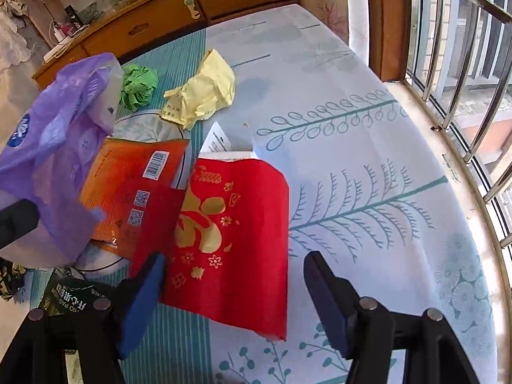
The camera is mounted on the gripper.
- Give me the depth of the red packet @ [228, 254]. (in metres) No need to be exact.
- Around 0.11 metres
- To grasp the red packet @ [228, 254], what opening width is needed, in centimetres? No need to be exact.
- Around 6 centimetres
